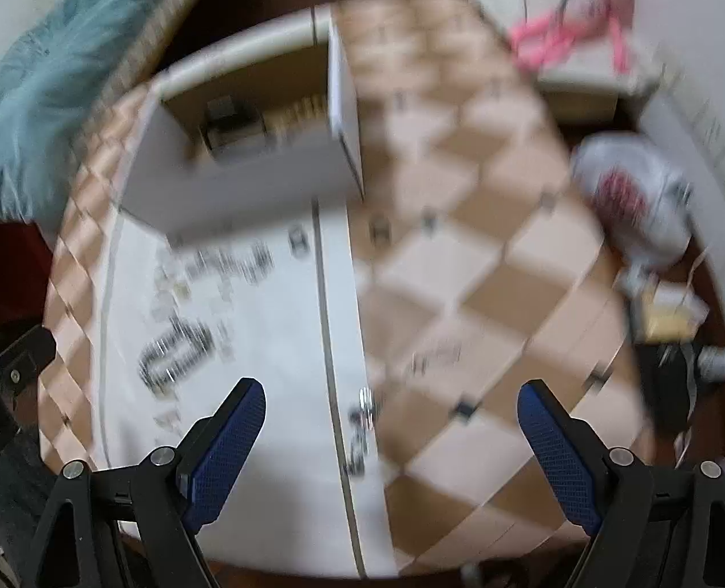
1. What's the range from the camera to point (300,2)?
approximately 1163 mm
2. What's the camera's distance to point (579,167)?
approximately 578 mm
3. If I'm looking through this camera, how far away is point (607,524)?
approximately 45 mm
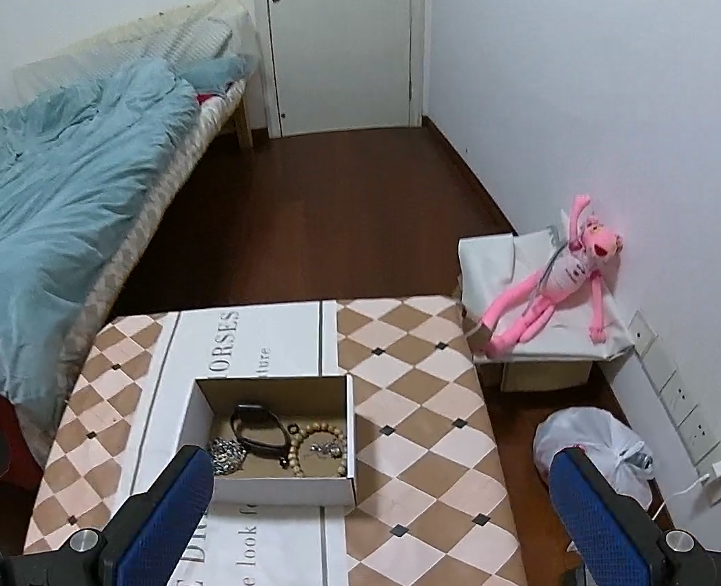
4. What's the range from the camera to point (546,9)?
approximately 914 mm
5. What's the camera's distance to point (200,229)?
approximately 1680 mm
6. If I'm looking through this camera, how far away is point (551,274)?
approximately 923 mm
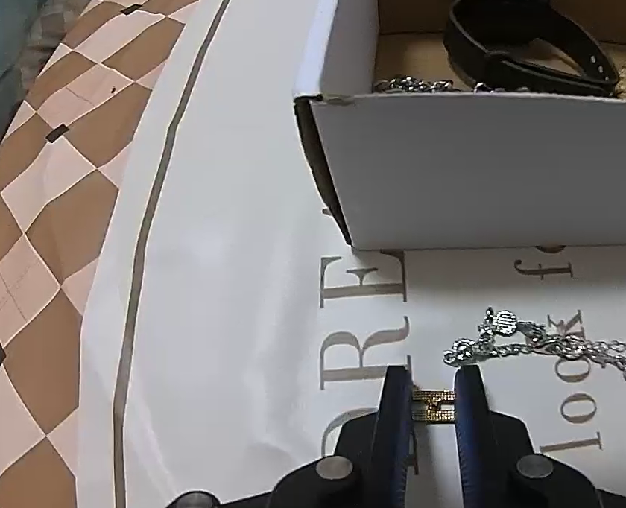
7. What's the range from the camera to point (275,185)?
approximately 171 mm
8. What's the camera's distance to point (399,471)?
approximately 77 mm
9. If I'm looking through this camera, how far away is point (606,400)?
approximately 110 mm
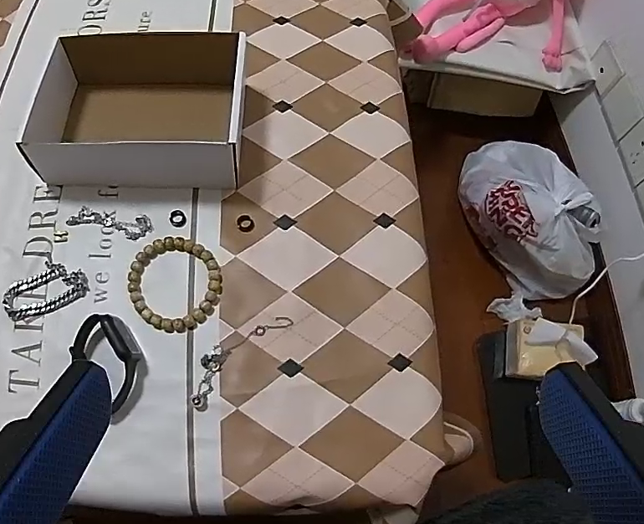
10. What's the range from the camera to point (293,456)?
approximately 359 mm
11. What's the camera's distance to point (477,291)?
approximately 887 mm
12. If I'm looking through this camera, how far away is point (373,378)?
approximately 385 mm
